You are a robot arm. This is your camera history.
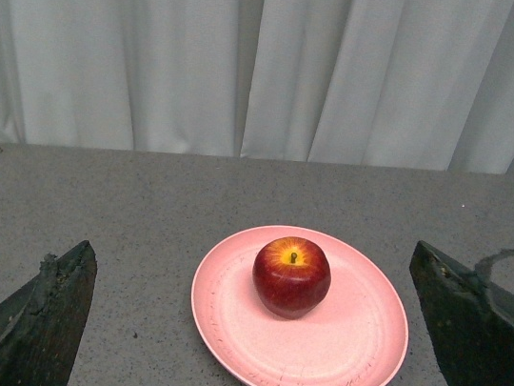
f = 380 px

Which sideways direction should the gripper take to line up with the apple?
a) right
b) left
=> a) right
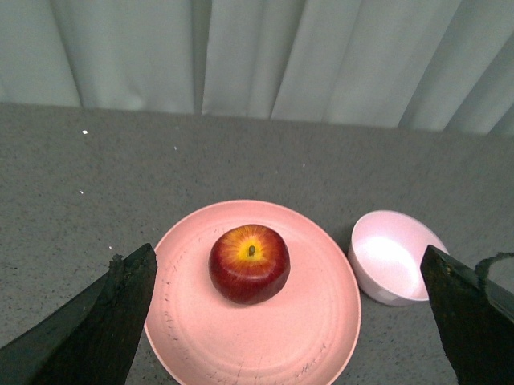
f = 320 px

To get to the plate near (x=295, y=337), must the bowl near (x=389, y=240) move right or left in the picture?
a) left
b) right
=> a) left
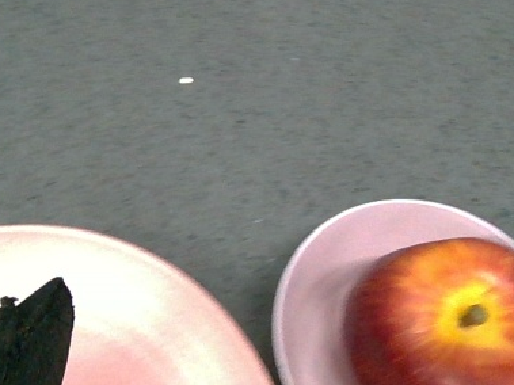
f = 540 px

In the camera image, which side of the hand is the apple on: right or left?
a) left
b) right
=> b) right
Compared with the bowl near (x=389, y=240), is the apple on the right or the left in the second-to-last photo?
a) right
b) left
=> b) left
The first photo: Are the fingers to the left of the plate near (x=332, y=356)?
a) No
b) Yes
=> b) Yes
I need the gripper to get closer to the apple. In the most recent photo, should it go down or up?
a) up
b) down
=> b) down
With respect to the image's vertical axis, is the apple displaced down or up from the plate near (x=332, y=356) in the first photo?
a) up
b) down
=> a) up
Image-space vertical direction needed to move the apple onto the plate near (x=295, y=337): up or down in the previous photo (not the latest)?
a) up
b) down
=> b) down
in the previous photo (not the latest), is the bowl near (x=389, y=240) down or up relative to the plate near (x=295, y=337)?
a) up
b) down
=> a) up
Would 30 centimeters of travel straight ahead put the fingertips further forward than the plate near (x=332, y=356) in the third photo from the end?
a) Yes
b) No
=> a) Yes
